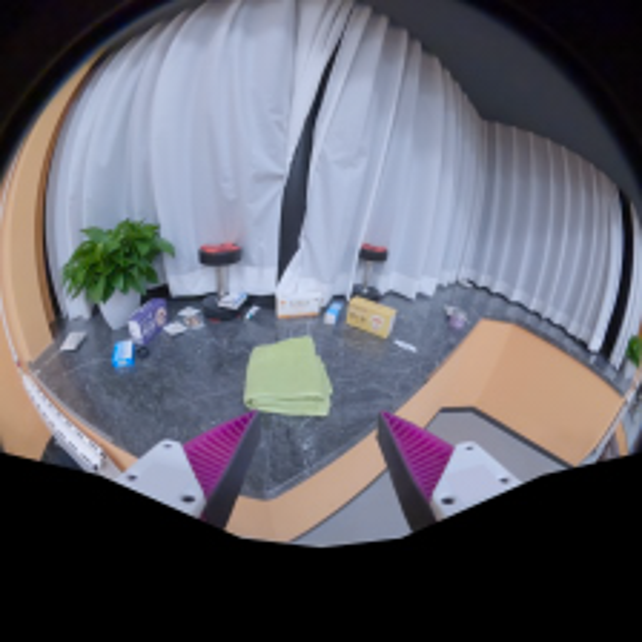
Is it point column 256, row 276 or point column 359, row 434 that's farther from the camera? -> Point column 256, row 276.
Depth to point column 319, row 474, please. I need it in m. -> Approximately 0.437 metres.
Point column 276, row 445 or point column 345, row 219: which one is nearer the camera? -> Point column 276, row 445.
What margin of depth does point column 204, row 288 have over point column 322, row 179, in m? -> Approximately 0.171 metres.
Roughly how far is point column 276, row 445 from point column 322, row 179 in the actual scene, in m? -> Approximately 0.831 metres.
